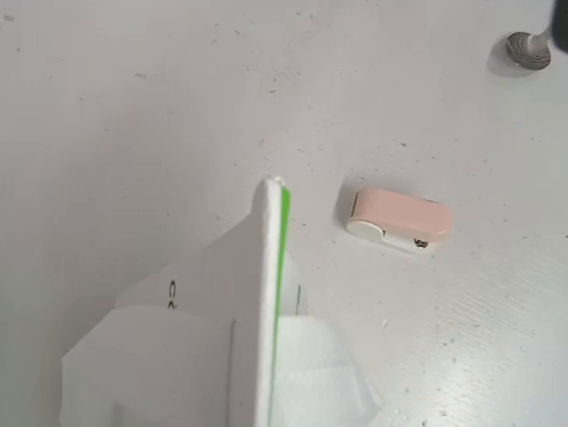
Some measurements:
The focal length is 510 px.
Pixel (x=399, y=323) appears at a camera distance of 36.5 cm.
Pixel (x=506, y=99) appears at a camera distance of 42.5 cm.
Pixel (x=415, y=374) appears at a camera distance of 35.8 cm.
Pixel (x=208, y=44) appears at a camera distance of 40.2 cm.
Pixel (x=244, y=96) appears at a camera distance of 39.4 cm.
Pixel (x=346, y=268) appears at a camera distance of 37.0 cm.
